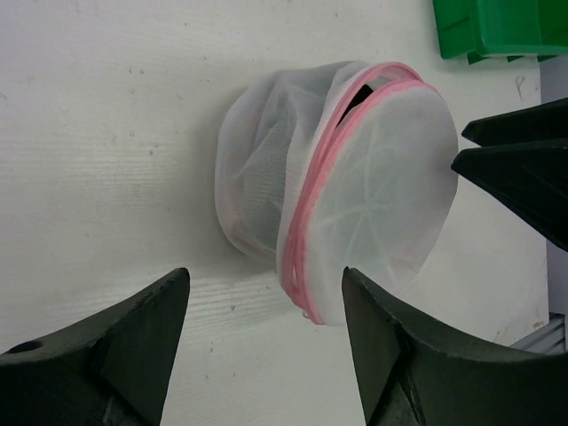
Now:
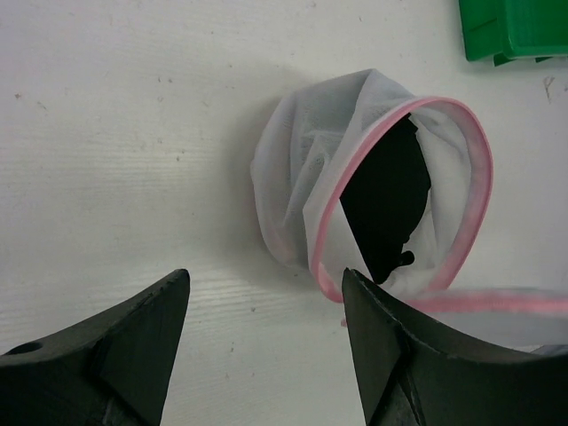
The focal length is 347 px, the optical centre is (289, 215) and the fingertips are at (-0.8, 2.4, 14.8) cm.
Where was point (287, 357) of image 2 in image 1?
[268, 356]
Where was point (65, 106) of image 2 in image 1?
[28, 97]
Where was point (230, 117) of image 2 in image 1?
[205, 110]
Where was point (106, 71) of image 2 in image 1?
[73, 61]
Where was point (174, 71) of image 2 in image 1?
[146, 62]
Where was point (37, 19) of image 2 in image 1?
out of view
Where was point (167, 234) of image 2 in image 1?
[142, 231]
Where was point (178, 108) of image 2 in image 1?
[151, 101]
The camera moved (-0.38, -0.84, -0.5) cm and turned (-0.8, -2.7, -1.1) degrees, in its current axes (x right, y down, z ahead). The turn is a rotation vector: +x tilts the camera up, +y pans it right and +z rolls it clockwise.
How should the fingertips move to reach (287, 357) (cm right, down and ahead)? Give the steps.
Same point in image 1: (268, 356)
Lens distortion: small
Corrected for the turn = (268, 356) rotated by (0.8, 2.7, 1.1) degrees = (282, 350)
Disparity in y = 350 - 357 = -7 px, too small to triangulate
Depth ≈ 31.3 cm
Right of the camera = (x - centre x) × depth / focal length = (287 - 289) × 31.3 / 347 = -0.2 cm
Down from the camera = (y - centre y) × depth / focal length = (357 - 215) × 31.3 / 347 = 12.8 cm
Offset = (right, down, depth) - fingertips = (-0.2, 12.8, 31.3) - (-0.8, 2.4, 14.8) = (0.6, 10.4, 16.5) cm
Between the fingers? no
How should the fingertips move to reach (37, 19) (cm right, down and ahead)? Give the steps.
Same point in image 1: out of view, so can't triangulate
Depth ≈ 21.4 cm
Right of the camera ≈ -15.7 cm
Down from the camera ≈ -12.3 cm
Offset = (right, down, depth) - fingertips = (-15.7, -12.3, 21.4) - (-0.8, 2.4, 14.8) = (-14.9, -14.7, 6.6) cm
Between the fingers? no
